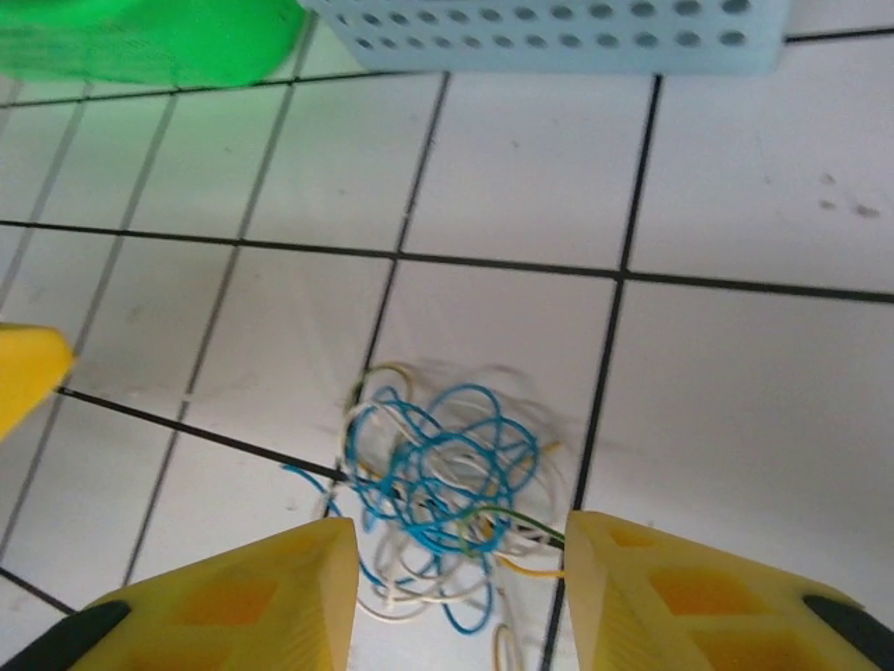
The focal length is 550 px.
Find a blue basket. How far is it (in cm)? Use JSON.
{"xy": [523, 35], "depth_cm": 22.3}
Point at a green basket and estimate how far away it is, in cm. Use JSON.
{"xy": [178, 42], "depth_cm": 27.5}
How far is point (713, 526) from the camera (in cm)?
17.5
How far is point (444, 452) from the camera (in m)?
0.217
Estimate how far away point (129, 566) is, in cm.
26.4
